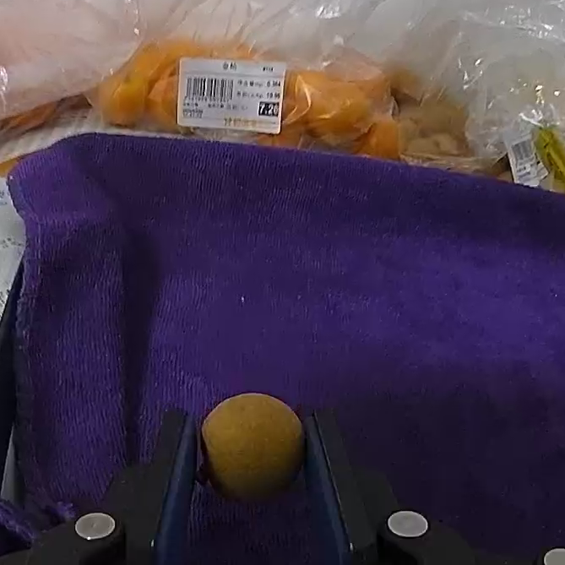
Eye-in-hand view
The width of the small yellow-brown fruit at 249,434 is 2.1 centimetres.
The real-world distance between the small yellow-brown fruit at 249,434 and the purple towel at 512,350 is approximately 13.4 centimetres.
